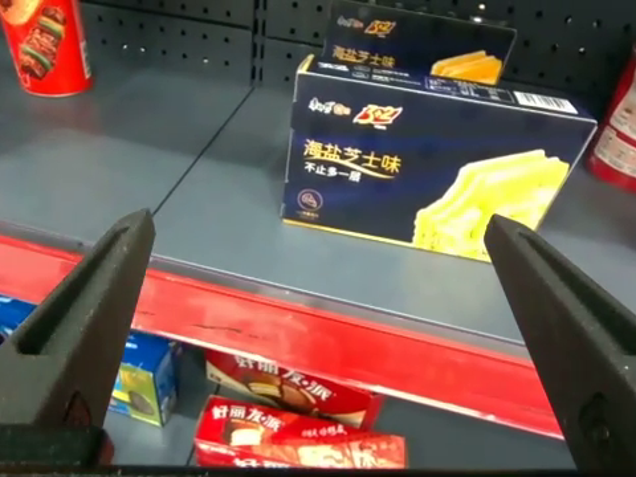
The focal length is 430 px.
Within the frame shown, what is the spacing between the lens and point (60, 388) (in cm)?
6.8

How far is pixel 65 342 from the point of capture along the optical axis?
0.07 metres

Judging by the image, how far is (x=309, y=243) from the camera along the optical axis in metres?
0.30

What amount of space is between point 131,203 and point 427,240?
211mm

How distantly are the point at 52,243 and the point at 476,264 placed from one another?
0.28 meters

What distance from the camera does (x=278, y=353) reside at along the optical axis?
0.26m

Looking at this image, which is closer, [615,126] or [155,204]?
[155,204]

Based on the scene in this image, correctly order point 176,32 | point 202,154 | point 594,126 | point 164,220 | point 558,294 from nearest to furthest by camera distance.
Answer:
point 558,294, point 594,126, point 164,220, point 202,154, point 176,32

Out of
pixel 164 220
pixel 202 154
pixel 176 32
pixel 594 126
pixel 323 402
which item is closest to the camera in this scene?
pixel 594 126

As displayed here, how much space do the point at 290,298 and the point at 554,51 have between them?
373 mm

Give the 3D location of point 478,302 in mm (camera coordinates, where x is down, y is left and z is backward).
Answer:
(40, -100, -276)

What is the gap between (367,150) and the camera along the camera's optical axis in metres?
0.28

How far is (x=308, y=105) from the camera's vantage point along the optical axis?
260 millimetres

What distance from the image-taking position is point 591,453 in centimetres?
8.2

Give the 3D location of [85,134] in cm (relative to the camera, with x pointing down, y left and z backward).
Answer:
(-9.0, 20.0, -36.0)

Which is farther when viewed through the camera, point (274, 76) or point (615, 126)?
point (274, 76)

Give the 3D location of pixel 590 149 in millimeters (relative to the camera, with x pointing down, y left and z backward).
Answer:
(-88, -267, -440)

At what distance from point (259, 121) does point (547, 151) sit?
0.851 feet

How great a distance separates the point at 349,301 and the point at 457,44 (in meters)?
0.28

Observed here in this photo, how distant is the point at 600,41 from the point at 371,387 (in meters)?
0.40

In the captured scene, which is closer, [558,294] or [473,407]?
[558,294]

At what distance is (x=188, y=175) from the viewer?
1.104 ft

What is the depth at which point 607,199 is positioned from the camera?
0.39m
